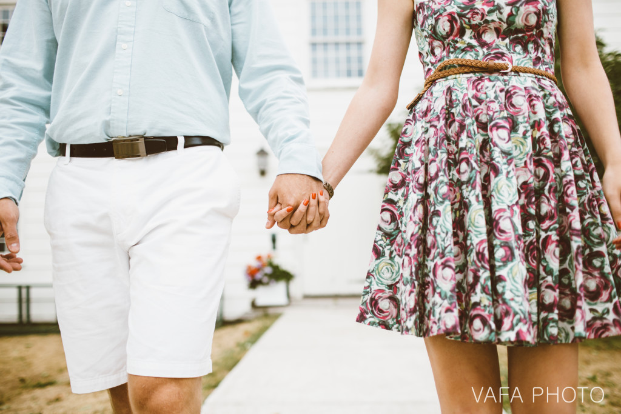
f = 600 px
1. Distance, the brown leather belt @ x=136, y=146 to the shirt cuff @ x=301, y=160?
In the real scene, the brown leather belt @ x=136, y=146 and the shirt cuff @ x=301, y=160 are separated by 0.36 m, point to point.
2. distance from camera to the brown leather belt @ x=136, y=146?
The brown leather belt @ x=136, y=146 sits 1.30 m from the camera.
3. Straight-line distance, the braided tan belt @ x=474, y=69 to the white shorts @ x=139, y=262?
A string stretched from the braided tan belt @ x=474, y=69 to the white shorts @ x=139, y=262 would measure 0.81 m.
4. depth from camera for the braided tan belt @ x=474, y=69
The camera's distance to the braided tan belt @ x=474, y=69 comes out to 1.22 m.
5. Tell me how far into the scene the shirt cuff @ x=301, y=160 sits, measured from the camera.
The shirt cuff @ x=301, y=160 appears at a camera distance of 1.33 m.
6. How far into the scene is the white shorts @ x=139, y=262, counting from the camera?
The depth of the white shorts @ x=139, y=262 is 1.29 m.
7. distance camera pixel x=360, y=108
Pixel x=360, y=108 has a depth from the camera of 1.35 m.
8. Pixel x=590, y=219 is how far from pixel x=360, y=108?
Taking depth into account, pixel x=360, y=108 and pixel x=590, y=219 are 0.53 m apart.
